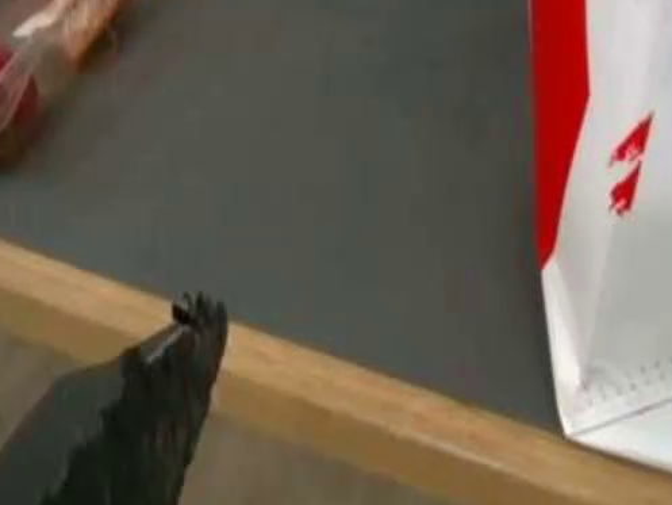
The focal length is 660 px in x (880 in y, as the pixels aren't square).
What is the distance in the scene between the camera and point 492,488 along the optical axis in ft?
0.75

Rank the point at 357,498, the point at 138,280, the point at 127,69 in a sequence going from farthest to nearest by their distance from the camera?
the point at 357,498
the point at 127,69
the point at 138,280

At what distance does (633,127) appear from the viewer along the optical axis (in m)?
0.17

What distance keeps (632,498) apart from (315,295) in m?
0.14

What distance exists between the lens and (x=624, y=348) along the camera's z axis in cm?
20.2

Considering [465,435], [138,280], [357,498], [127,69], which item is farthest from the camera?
[357,498]

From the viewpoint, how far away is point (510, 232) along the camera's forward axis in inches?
11.37

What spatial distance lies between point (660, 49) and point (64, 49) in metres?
0.28

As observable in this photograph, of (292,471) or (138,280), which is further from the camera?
(292,471)

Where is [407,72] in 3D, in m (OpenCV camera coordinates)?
(0.041, -0.074, 0.369)

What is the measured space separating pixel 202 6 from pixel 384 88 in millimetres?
123

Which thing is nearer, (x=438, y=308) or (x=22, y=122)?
(x=438, y=308)

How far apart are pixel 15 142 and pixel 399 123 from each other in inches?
6.87

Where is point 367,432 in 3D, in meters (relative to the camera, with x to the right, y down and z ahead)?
(0.012, 0.050, 0.242)

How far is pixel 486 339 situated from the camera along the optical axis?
254 millimetres

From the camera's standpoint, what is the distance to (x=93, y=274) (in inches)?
11.29

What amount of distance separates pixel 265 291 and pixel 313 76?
0.13 metres

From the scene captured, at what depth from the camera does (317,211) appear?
30.2cm

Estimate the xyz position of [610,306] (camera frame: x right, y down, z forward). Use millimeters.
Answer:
(87, 13, 199)

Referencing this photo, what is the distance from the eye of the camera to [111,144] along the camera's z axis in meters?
0.34

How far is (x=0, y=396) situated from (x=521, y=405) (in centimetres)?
119.0

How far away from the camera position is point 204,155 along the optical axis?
1.084 ft
